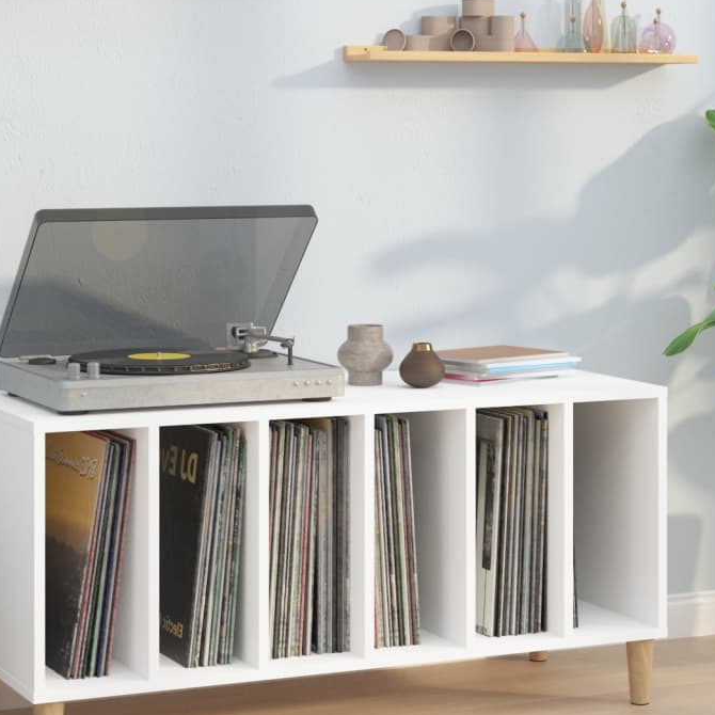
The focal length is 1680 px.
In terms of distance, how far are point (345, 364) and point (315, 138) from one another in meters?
0.54

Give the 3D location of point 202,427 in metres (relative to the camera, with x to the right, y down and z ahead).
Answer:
(-0.30, 0.13, 3.22)

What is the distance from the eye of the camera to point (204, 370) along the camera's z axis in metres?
3.16

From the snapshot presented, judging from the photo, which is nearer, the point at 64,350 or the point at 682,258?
the point at 64,350

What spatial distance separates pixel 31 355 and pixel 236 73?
0.76 metres

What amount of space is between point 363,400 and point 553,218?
0.90 m

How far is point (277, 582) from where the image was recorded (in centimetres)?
324

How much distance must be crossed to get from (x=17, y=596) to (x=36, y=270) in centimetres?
62

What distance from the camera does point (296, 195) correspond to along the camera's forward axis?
366cm

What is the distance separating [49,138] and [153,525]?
2.90 feet

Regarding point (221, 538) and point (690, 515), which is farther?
point (690, 515)

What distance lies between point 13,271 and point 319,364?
676 millimetres

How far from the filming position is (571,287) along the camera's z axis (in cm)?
394

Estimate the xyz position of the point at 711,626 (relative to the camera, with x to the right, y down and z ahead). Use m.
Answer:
(0.86, 0.66, 4.12)

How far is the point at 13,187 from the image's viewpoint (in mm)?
3430

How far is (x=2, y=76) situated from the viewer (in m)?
3.41

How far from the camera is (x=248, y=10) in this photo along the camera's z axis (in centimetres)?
359

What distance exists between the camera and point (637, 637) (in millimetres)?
3457

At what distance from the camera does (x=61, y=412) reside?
9.94 ft

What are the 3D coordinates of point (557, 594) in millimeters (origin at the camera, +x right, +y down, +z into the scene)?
(406, 482, 3430)
